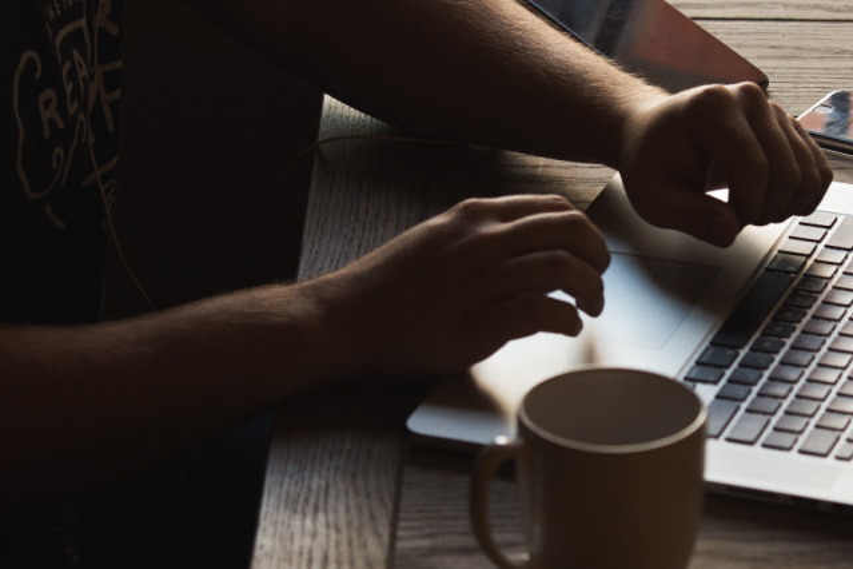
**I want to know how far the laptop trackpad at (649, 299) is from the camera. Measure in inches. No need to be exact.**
Roughly 42 inches.

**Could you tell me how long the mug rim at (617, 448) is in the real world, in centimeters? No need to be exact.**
It's about 9 centimeters long.

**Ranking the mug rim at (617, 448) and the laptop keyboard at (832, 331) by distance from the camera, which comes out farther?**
Farther: the laptop keyboard

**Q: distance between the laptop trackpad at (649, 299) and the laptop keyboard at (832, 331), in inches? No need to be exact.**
About 5 inches, straight-line.

